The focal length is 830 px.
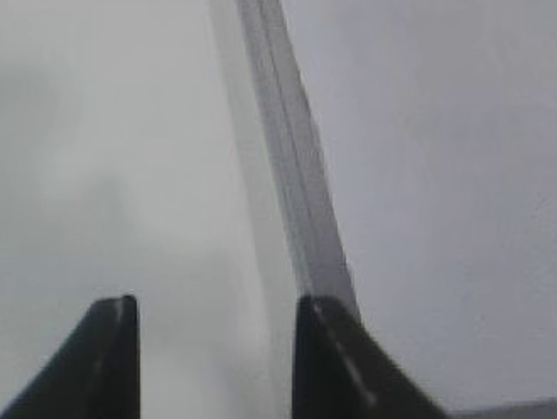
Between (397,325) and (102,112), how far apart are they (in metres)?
0.171

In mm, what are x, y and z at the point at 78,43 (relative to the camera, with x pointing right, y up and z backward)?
(-105, 87, -422)

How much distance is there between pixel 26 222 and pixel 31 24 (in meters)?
0.123

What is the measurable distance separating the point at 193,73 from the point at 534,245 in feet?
0.596

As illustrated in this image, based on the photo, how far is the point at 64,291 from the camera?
34.7 centimetres

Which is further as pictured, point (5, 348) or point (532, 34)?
point (532, 34)

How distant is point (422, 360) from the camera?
34.9 centimetres

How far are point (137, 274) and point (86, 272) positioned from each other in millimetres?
22

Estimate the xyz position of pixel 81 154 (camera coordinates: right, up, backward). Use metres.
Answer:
(-0.093, 0.026, -0.385)

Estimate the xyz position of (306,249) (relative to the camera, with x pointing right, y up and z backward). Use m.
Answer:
(0.012, -0.017, -0.369)

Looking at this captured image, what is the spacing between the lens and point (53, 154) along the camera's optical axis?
0.383m

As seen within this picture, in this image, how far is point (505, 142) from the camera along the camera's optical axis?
0.414 metres

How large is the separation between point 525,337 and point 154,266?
0.157 m

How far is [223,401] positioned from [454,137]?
174 mm

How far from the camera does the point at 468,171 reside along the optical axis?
402mm

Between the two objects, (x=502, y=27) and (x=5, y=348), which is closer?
(x=5, y=348)

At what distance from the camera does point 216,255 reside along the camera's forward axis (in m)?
0.365

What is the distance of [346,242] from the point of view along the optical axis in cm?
37.4

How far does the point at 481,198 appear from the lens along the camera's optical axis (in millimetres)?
394

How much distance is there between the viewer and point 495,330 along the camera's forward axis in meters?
0.360
